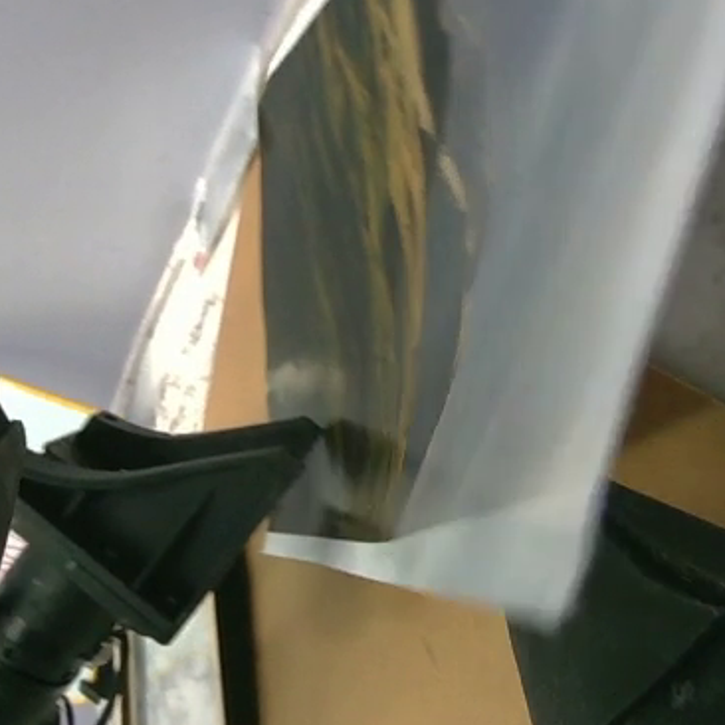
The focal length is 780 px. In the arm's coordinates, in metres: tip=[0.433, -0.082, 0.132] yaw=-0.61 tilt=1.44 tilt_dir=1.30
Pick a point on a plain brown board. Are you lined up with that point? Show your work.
Plain brown board: pixel (389, 686)
Where the gripper would land if lowered straight down: (692, 468)
Error right in the picture ~ -0.161 m
Error up in the picture ~ -0.060 m
Picture right, in the arm's axes = (cos(yaw), sin(yaw)) = (cos(-0.61), sin(-0.61)) = (0.820, -0.573)
Picture up, in the arm's axes = (-sin(yaw), cos(yaw)) = (0.573, 0.820)
Move = error right * picture right + error up * picture up = -0.161 * (0.820, -0.573) + (-0.060) * (0.573, 0.820) = (-0.166, 0.043) m
New position = tip + move = (0.433, -0.082) + (-0.166, 0.043) = (0.267, -0.039) m
Distance to move = sqrt((-0.166)**2 + 0.043**2) = 0.171 m
Lined up (within 0.02 m)? 0.171 >= 0.02, so no
